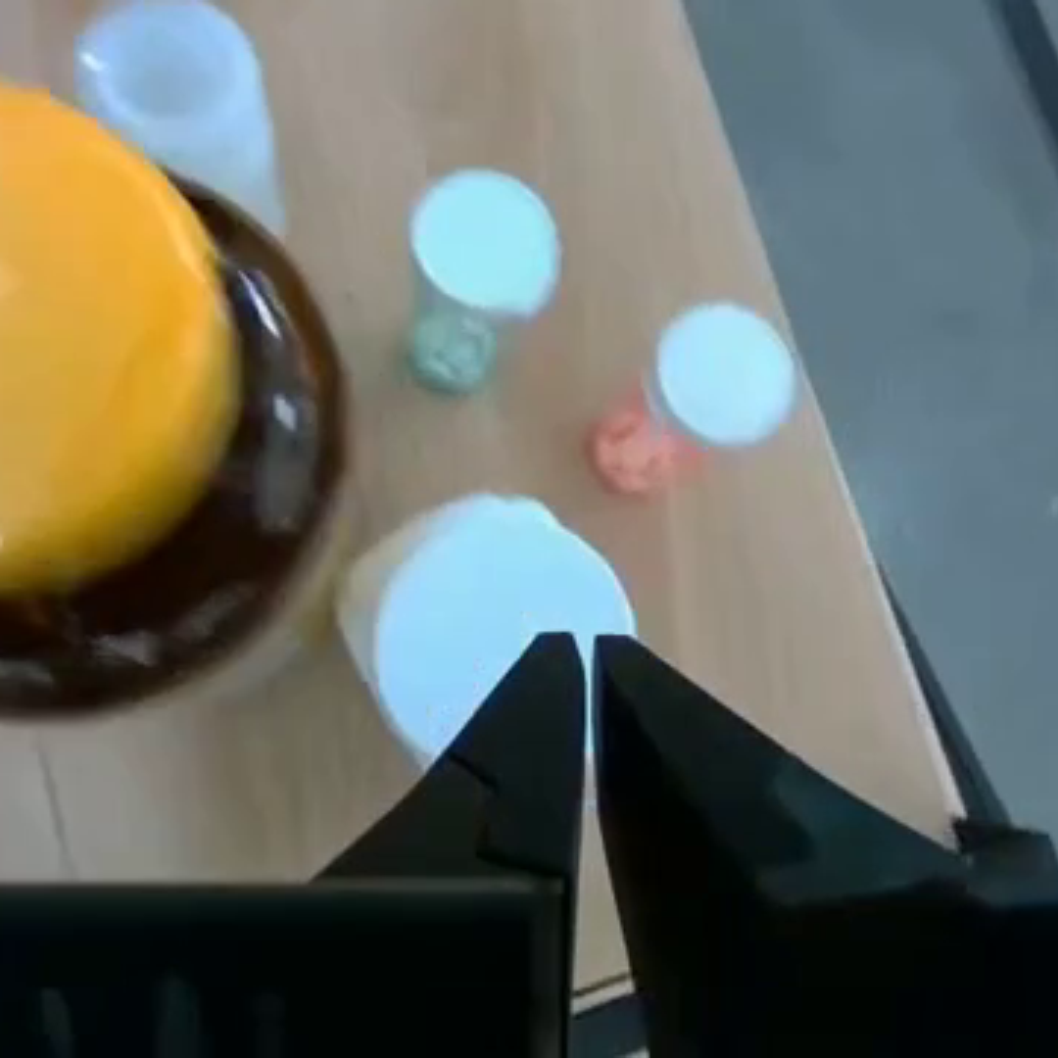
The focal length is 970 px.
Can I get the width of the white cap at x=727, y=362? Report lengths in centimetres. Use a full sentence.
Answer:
The white cap at x=727, y=362 is approximately 2.7 centimeters in width.
